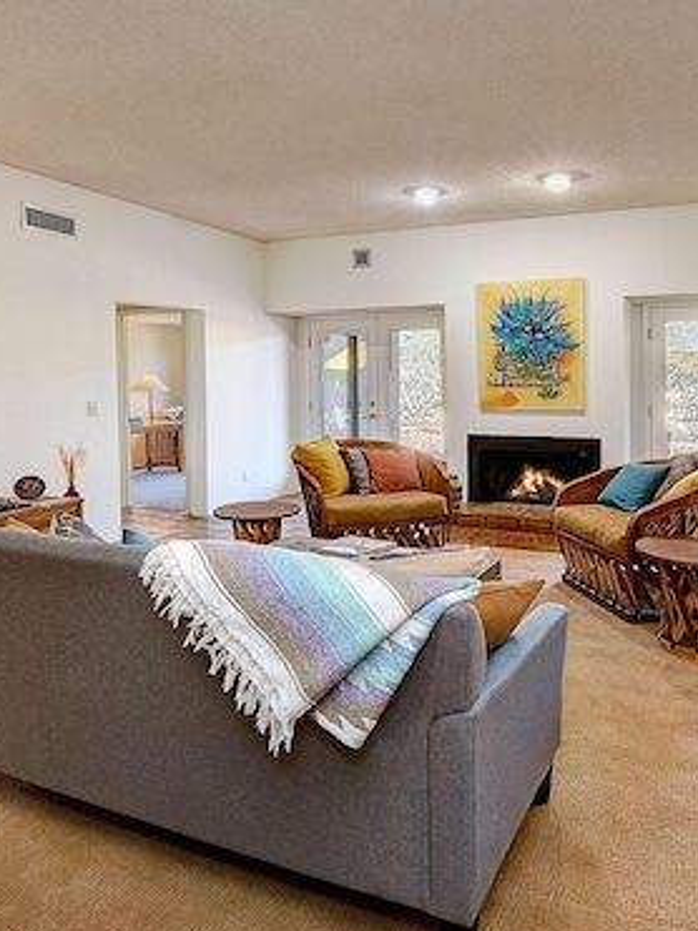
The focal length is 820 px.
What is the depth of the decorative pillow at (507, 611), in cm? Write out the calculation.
Endpoints: (542, 579), (488, 650)
Physical size ≈ 21.0 cm
Apparent size = √((542 - 488)² + (650 - 579)²) = 89 px
Depth = focal length × physical size / apparent size = 820 × 21.0 / 89 = 193.5 cm
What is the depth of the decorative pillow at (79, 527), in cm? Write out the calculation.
Endpoints: (51, 531), (108, 541)
Physical size ≈ 17.4 cm
Apparent size = √((108 - 51)² + (541 - 531)²) = 58 px
Depth = focal length × physical size / apparent size = 820 × 17.4 / 58 = 246.0 cm
